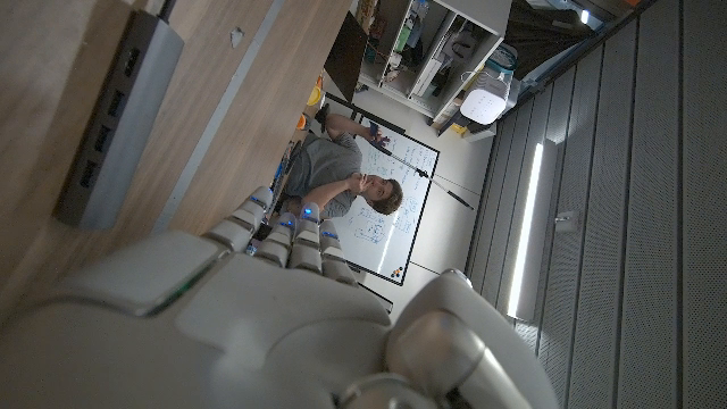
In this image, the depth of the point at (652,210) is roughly 41.0 inches.
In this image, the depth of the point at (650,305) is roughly 38.2 inches.
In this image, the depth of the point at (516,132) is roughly 79.6 inches.
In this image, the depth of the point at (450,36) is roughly 63.6 inches.
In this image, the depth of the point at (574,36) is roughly 60.8 inches.
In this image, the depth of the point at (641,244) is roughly 41.4 inches.
